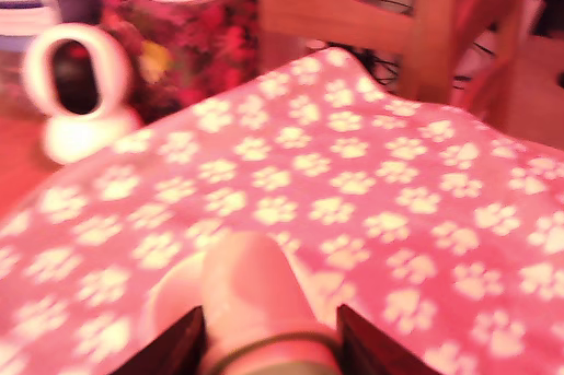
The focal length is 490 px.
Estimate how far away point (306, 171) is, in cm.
43.6
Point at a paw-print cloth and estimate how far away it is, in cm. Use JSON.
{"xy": [428, 221], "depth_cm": 38.4}
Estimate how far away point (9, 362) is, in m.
0.300
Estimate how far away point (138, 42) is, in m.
0.432
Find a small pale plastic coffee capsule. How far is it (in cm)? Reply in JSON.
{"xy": [268, 368], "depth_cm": 9.7}
